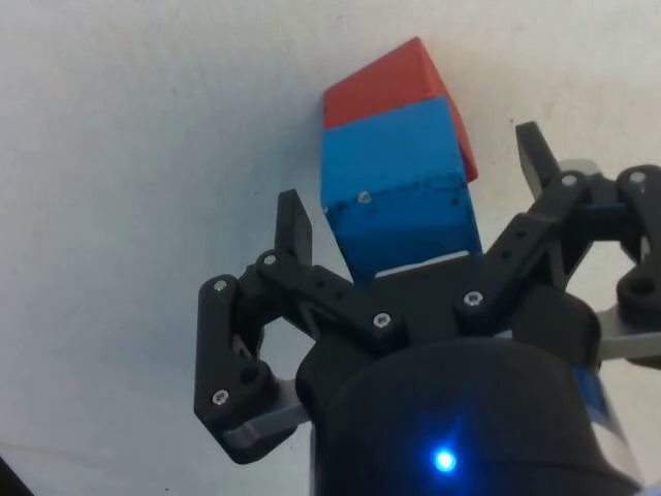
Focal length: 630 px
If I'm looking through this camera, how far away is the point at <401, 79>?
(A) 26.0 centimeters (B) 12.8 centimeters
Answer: (A) 26.0 centimeters
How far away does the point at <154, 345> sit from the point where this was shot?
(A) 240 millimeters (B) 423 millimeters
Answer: (B) 423 millimeters
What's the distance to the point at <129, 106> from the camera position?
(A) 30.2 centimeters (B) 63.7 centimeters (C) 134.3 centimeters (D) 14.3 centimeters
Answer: (A) 30.2 centimeters
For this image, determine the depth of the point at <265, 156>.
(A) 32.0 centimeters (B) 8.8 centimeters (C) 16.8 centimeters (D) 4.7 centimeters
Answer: (A) 32.0 centimeters
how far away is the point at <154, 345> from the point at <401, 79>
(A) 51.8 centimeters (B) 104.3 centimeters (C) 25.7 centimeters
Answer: (C) 25.7 centimeters
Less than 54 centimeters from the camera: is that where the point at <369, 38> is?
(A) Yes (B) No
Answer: (A) Yes
